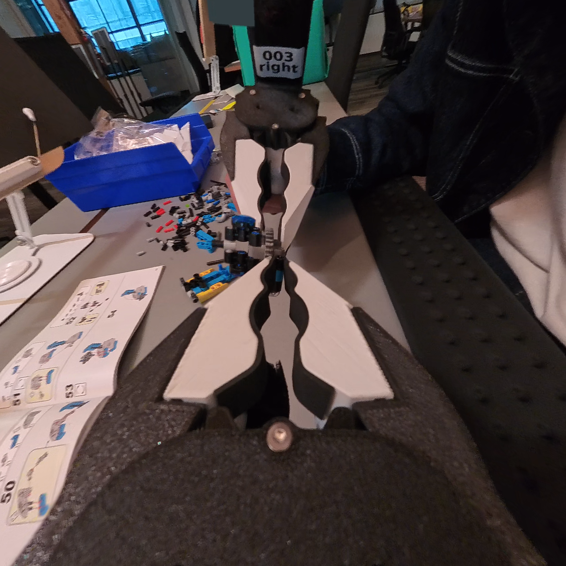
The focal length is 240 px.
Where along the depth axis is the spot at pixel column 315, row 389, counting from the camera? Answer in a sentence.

The camera is separated from the spot at pixel column 315, row 389 by 2.8 inches.

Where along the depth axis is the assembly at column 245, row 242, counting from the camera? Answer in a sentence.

The camera is separated from the assembly at column 245, row 242 by 5.9 inches.

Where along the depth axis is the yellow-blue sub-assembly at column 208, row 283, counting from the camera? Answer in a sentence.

The camera is separated from the yellow-blue sub-assembly at column 208, row 283 by 11.5 inches.

